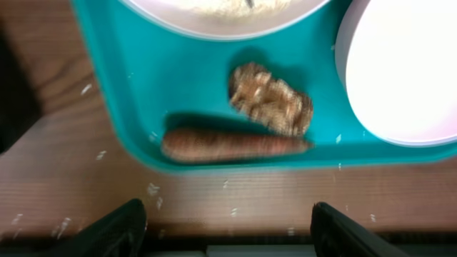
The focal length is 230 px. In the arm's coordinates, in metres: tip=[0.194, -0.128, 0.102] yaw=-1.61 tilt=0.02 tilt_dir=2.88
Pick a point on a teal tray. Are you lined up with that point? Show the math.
Teal tray: pixel (162, 70)
Spot straight below the gripper: (229, 107)
Error right in the picture ≈ -0.052 m
Error up in the picture ≈ 0.031 m
Picture right, in the arm's axes = (cos(yaw), sin(yaw)) = (cos(-1.61), sin(-1.61)) = (-0.039, -0.999)
Picture up, in the arm's axes = (-sin(yaw), cos(yaw)) = (0.999, -0.039)
Move = error right × picture right + error up × picture up = -0.052 × (-0.039, -0.999) + 0.031 × (0.999, -0.039) = (0.033, 0.051) m
Goal = tip + move = (0.194, -0.128) + (0.033, 0.051) = (0.227, -0.077) m
Length of the move = √(0.033² + 0.051²) = 0.061 m
Lined up (within 0.02 m)? 0.061 ≥ 0.02, so no
